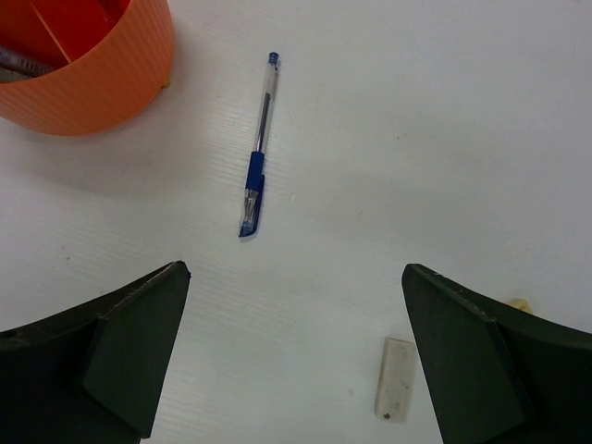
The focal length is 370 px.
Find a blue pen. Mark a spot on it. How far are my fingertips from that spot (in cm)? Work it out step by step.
Where the fingertips would meet: at (293, 271), depth ≈ 14.9 cm
Blue pen: at (255, 178), depth ≈ 27.1 cm
Forward = object depth - fingertip depth = 27.1 - 14.9 = 12.2 cm
Right of the fingertips ≈ -2.8 cm
Down from the fingertips ≈ -5.2 cm
Distance = sqrt(forward^2 + right^2 + down^2) = sqrt(12.2^2 + (-2.8)^2 + (-5.2)^2) = 13.6 cm
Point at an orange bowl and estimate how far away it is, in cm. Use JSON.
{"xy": [102, 90], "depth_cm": 21.4}
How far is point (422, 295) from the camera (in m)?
0.126
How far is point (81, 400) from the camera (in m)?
0.078
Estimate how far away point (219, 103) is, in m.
0.285
